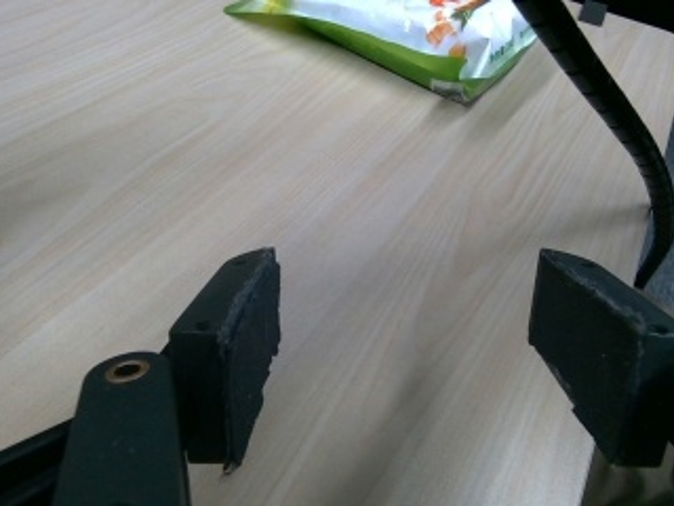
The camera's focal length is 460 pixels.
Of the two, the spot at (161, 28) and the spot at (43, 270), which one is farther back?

The spot at (161, 28) is the more distant one.

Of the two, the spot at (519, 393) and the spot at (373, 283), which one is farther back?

The spot at (373, 283) is the more distant one.

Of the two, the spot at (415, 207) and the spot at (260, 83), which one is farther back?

The spot at (260, 83) is the more distant one.

